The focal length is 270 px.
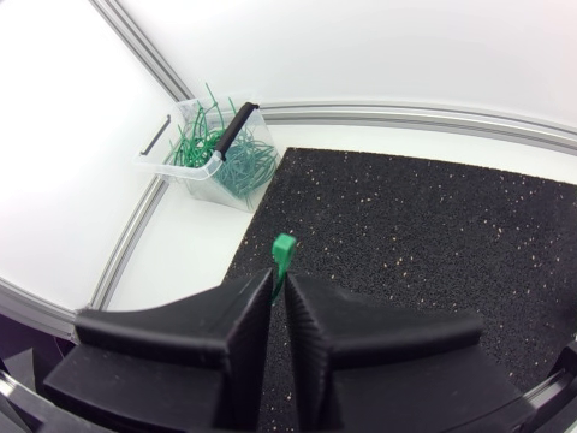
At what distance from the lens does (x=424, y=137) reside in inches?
18.28

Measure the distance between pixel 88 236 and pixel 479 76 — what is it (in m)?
0.941

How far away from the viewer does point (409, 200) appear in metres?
0.407

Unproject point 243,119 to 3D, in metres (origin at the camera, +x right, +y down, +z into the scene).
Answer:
(-0.072, -0.154, 0.413)

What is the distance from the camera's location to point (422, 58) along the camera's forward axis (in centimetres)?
37.8

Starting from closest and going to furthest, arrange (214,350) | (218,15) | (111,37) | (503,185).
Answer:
(214,350) < (503,185) < (218,15) < (111,37)

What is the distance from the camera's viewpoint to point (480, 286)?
0.300m

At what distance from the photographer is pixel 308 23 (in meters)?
0.407

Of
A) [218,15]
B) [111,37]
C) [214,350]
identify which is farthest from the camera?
[111,37]

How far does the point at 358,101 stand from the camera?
52.9cm

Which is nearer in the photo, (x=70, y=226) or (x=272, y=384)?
(x=272, y=384)

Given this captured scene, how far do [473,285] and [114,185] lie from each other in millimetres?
804

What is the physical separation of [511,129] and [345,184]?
0.343 meters

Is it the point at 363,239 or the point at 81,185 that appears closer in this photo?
the point at 363,239

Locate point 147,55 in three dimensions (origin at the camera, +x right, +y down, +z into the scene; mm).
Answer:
(-378, -426, 568)

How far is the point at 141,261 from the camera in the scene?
24.44 inches

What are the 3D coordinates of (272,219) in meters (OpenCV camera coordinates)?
(-0.030, 0.006, 0.501)

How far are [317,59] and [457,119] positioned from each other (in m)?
0.296

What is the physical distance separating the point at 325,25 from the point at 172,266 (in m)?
0.583

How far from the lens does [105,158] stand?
582 mm

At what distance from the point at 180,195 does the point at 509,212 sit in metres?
0.721

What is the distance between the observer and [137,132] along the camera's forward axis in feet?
2.116

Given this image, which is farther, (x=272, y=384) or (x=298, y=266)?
(x=298, y=266)
